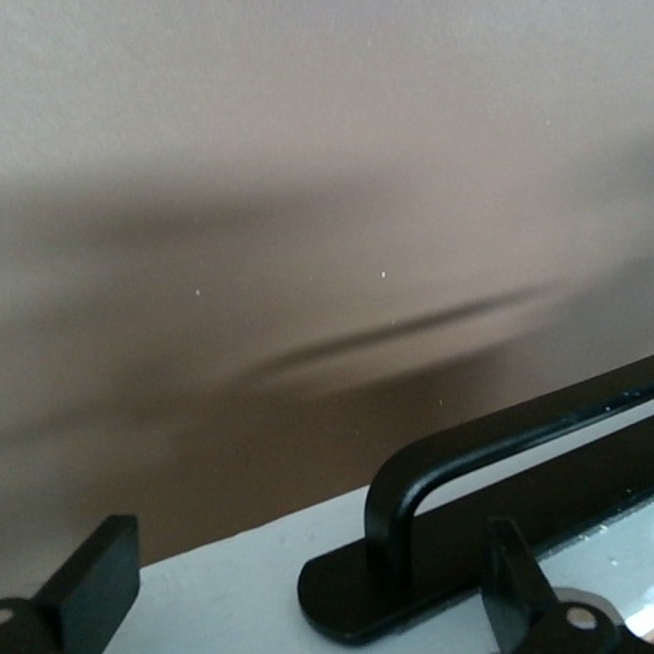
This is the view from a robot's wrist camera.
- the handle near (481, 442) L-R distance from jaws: Right by 4.7cm
